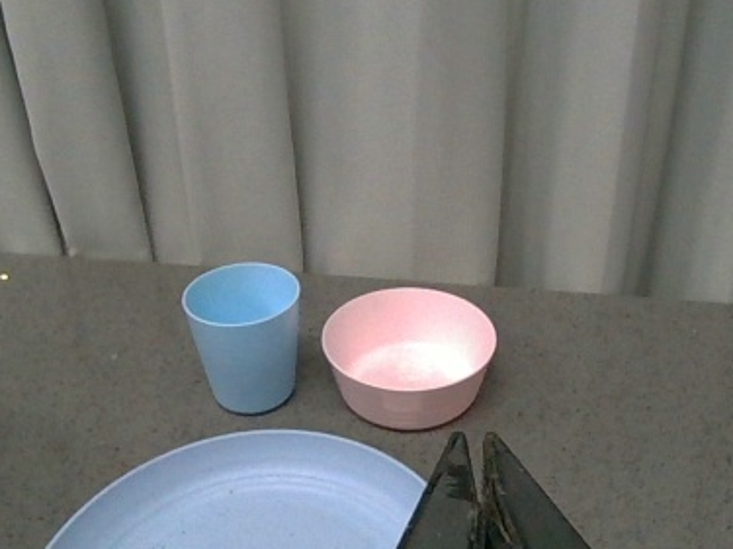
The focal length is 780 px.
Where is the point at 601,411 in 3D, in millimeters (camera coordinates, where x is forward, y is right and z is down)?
(531, 162, 94)

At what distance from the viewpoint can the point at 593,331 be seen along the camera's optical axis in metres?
0.617

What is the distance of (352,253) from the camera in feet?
2.282

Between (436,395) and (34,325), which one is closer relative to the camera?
(436,395)

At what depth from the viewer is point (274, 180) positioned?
2.171 feet

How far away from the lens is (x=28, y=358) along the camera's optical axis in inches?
23.78

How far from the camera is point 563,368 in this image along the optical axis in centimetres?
57.4

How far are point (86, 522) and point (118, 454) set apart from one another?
0.297 ft

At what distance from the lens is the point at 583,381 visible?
22.04 inches

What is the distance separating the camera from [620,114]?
23.21 inches

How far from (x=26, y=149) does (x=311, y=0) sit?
0.982 feet

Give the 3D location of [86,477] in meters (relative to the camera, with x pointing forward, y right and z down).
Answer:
(0.494, -0.176, 0.128)

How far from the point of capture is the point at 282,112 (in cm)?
63.4

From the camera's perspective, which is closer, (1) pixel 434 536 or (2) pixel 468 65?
(1) pixel 434 536

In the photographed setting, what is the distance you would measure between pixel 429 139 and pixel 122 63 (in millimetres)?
264

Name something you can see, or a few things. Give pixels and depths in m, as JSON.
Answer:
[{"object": "cup", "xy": [243, 337], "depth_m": 0.489}]

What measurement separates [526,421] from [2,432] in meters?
0.356

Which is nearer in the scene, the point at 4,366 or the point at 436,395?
the point at 436,395
